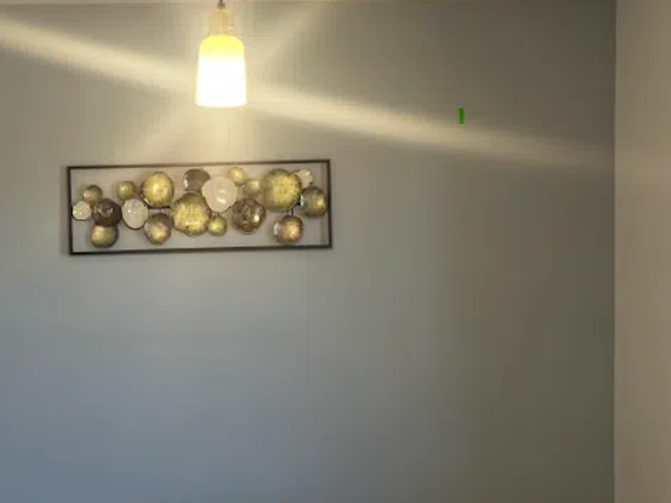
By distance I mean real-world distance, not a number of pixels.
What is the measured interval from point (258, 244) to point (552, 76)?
115 centimetres

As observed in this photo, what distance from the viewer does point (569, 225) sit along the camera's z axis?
12.8 ft

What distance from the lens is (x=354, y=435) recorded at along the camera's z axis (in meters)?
3.79

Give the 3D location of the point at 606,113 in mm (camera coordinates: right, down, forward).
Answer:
(910, -465, 3921)

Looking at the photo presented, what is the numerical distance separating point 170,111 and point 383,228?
84 cm

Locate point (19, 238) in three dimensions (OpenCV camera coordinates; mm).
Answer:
(-1081, -47, 3655)

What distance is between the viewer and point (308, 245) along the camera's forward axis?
377cm

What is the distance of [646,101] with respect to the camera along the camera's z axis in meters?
3.69

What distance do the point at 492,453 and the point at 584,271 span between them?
70 cm

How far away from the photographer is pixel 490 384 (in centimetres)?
385

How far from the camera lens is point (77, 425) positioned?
12.0 feet

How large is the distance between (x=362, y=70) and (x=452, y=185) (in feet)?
1.64

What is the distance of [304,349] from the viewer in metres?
3.77

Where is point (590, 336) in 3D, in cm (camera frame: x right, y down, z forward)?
(87, 30, 390)

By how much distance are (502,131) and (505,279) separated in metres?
0.51

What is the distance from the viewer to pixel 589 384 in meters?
3.89

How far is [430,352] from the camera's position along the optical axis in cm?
383

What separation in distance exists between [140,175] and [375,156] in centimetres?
81
